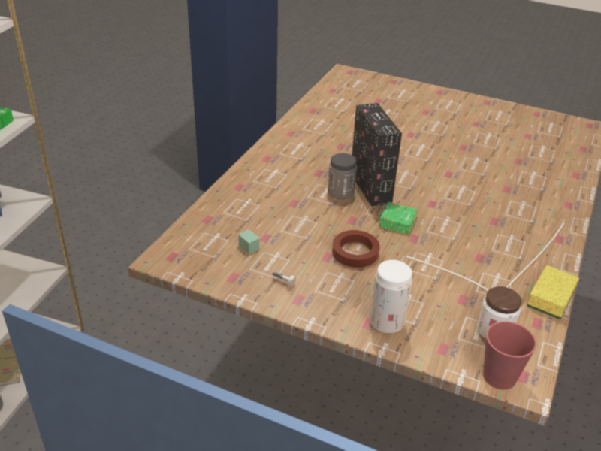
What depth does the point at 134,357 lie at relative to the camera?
1168 mm

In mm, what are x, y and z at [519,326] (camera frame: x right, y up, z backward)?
(413, -190, -1319)

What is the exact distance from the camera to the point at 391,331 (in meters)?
1.43

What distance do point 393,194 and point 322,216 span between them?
19.3 cm

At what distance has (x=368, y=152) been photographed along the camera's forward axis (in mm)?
1752

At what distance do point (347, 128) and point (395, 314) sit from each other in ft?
2.82

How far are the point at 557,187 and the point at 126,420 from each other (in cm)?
127.2

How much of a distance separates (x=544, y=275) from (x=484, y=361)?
31.4 cm

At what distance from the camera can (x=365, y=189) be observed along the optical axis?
1.81 metres

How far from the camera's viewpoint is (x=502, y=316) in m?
1.38

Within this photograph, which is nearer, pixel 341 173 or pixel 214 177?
pixel 341 173

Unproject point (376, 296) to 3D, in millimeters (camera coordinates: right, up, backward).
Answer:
(152, -141, -1392)

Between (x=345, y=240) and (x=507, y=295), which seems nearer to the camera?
(x=507, y=295)

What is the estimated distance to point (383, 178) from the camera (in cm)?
174.8

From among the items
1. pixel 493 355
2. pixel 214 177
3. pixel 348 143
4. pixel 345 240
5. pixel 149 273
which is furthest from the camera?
pixel 214 177

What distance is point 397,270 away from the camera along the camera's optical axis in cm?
137.3

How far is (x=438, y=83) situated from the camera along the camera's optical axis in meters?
4.19
